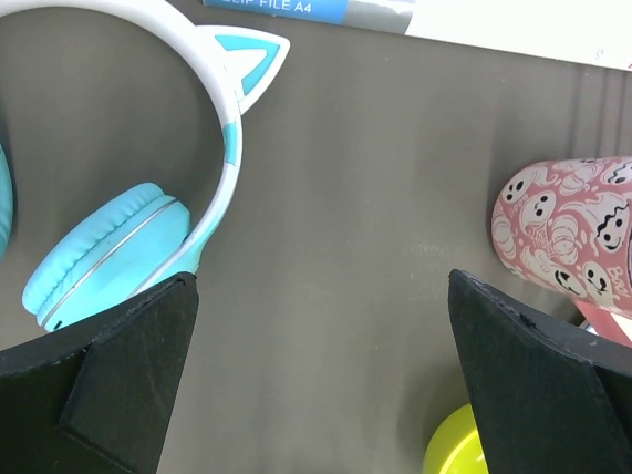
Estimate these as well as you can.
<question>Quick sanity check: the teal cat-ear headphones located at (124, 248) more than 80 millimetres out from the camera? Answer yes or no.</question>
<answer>Yes.</answer>
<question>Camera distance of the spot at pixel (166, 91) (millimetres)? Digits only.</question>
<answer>259</answer>
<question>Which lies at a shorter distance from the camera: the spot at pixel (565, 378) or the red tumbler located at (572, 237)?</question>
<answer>spot at pixel (565, 378)</answer>
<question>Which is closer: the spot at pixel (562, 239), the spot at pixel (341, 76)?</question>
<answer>spot at pixel (562, 239)</answer>
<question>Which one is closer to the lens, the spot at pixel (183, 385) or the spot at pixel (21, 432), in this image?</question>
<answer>spot at pixel (21, 432)</answer>
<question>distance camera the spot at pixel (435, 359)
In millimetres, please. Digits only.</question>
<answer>310</answer>
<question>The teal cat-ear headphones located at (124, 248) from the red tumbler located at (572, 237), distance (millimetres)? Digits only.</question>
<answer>222</answer>
